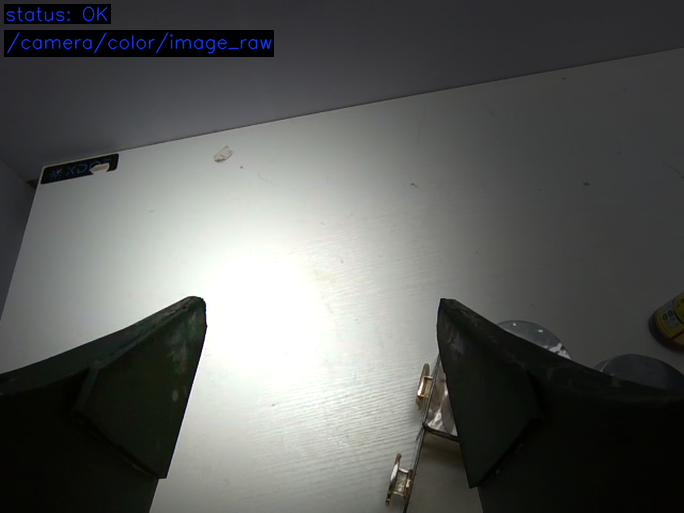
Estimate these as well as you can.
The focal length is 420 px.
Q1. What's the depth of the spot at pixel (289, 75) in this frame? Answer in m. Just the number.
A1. 0.560

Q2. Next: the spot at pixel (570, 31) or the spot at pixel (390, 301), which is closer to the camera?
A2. spot at pixel (390, 301)

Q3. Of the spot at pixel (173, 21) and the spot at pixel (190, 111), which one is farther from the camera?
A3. spot at pixel (190, 111)

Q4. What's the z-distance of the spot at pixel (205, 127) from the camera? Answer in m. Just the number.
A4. 0.606

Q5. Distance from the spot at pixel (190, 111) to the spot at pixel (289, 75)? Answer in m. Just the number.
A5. 0.146

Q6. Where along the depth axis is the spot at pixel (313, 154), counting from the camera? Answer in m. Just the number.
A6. 0.570

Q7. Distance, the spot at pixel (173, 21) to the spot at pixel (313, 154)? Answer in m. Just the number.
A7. 0.225

